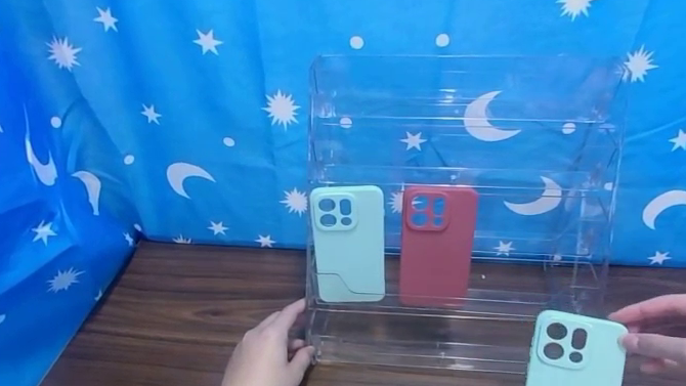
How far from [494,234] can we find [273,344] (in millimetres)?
364

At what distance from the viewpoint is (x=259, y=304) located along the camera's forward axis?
26.34 inches

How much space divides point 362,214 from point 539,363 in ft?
0.754

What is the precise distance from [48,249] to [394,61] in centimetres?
43.5

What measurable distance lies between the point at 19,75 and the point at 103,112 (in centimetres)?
11.1

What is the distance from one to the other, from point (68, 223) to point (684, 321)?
62.2 centimetres

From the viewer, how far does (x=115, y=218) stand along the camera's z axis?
0.737 metres

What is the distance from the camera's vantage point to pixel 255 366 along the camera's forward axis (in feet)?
1.517

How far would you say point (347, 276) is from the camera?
1.782 ft

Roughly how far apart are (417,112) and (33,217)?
1.414 feet

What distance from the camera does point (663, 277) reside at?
709 mm

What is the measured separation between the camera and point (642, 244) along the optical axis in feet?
2.159

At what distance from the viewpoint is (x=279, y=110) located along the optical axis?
1.968ft

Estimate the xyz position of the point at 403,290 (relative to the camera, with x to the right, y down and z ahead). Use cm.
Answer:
(6.8, 12.3, 54.5)

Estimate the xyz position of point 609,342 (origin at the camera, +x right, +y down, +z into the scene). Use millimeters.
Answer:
(231, 144, 413)

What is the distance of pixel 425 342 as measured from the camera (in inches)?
23.69

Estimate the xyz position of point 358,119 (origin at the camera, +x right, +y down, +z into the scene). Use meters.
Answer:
(0.020, -0.098, 0.597)

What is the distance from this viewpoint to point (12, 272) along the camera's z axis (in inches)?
19.34
